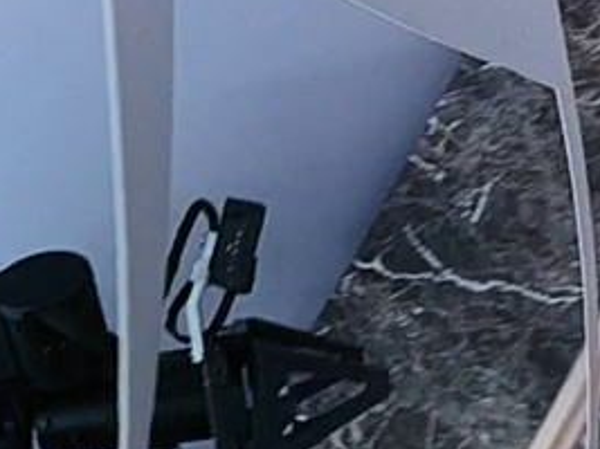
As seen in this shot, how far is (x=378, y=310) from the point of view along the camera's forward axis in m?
0.70

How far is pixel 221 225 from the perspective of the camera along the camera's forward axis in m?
0.43

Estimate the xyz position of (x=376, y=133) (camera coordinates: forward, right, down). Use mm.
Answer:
(800, 81, -94)

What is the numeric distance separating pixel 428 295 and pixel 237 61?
281 millimetres

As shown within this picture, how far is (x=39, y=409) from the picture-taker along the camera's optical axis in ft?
1.35

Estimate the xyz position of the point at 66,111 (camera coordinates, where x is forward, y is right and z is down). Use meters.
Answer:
(0.673, -0.209, -0.106)

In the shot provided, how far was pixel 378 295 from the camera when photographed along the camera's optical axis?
2.340 ft

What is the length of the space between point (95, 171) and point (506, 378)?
0.41 meters

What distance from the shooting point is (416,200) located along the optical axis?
28.87 inches

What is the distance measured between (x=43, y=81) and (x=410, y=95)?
375 mm

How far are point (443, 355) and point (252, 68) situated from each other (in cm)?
32.4

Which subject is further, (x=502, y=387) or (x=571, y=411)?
(x=502, y=387)

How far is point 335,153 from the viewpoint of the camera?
78.8 centimetres

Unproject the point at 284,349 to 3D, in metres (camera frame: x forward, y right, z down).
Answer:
(0.400, -0.008, 0.065)

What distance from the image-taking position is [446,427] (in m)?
0.57

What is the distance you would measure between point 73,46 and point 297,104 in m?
0.23

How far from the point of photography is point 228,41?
0.72 meters

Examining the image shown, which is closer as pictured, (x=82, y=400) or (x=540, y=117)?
(x=82, y=400)

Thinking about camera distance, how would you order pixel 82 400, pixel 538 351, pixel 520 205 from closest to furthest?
pixel 82 400 < pixel 538 351 < pixel 520 205

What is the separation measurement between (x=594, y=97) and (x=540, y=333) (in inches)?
7.91

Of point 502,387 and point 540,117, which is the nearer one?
point 502,387

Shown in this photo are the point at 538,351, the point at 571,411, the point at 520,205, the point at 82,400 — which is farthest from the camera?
the point at 520,205

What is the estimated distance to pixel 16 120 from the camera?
0.66m
